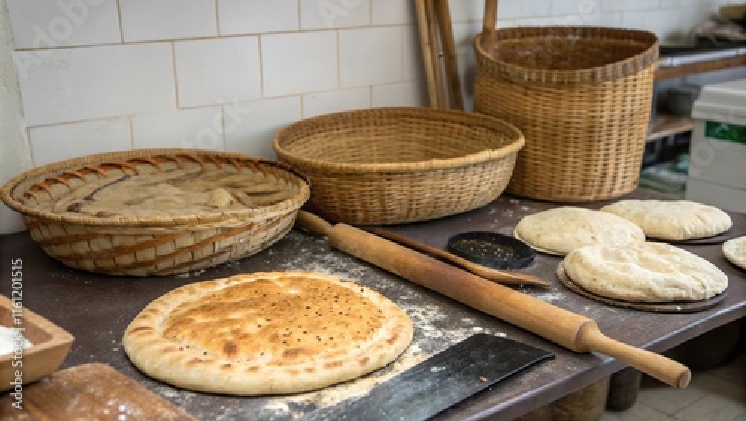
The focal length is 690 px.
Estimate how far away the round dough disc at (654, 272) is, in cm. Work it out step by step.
Opposite edges: (565, 272), (723, 272)
Real size ≈ 28.8 cm
Size in pixels = 723 - 565 = 158 px
Distance = focal length × real size / size in pixels = 690 × 28.8 / 158 = 125.8 cm
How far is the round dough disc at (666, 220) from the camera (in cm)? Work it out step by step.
Opposite edges: (601, 210), (727, 213)
Real size ≈ 28.3 cm
Size in pixels = √((727 - 601)² + (213 - 210)²) = 126 px
Distance = focal length × real size / size in pixels = 690 × 28.3 / 126 = 155.0 cm
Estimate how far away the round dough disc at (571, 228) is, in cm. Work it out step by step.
Opposite edges: (520, 240), (629, 220)
Real size ≈ 23.9 cm
Size in pixels = √((629 - 520)² + (240 - 220)²) = 111 px
Distance = focal length × real size / size in pixels = 690 × 23.9 / 111 = 148.6 cm
